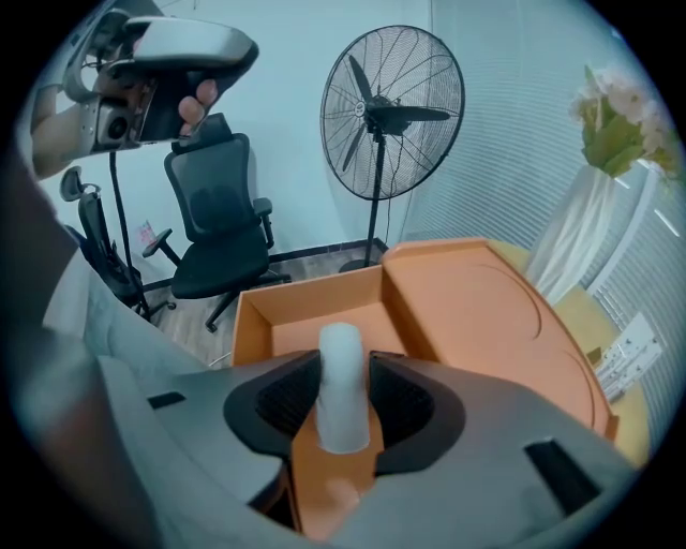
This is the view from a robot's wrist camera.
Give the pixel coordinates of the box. column 312, row 312
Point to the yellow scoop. I can't see the yellow scoop here.
